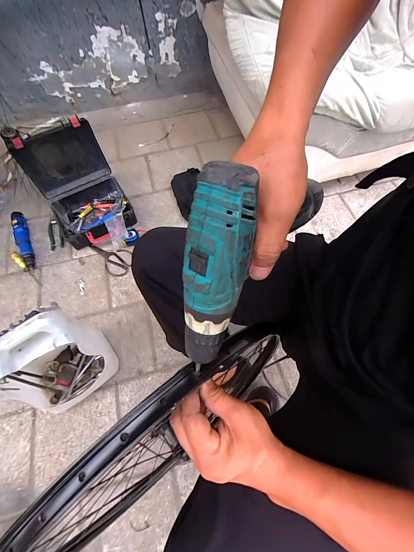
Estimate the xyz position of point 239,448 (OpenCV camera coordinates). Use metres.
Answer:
(0.034, 0.178, 0.257)

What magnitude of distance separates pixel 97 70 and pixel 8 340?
1211mm

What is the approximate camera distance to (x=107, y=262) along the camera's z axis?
37.86 inches

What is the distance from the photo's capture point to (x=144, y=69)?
120.1 cm

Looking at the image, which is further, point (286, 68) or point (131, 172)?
point (131, 172)

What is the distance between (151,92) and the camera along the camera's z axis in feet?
4.11

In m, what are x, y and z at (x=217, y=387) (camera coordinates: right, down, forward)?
(0.013, 0.133, 0.299)

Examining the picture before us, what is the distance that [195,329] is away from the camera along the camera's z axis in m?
0.23

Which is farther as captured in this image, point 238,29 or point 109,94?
point 109,94

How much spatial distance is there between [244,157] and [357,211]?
1.03m

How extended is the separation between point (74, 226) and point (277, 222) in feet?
3.29

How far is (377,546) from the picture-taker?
225 millimetres

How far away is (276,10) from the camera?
2.723 ft

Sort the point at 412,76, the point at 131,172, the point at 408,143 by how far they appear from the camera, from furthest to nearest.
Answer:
the point at 131,172
the point at 408,143
the point at 412,76

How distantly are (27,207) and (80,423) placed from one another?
86.4 centimetres

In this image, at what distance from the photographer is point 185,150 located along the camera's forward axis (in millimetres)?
1214

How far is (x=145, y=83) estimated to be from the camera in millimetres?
1229

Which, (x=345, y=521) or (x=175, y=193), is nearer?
(x=345, y=521)

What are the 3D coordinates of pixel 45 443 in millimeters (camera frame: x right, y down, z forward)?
(-457, 474, 714)

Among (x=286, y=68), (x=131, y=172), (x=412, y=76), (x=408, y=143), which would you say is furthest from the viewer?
(x=131, y=172)

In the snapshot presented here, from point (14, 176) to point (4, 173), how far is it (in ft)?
0.16

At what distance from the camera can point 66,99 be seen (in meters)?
1.19

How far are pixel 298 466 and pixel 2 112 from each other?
164.2 cm
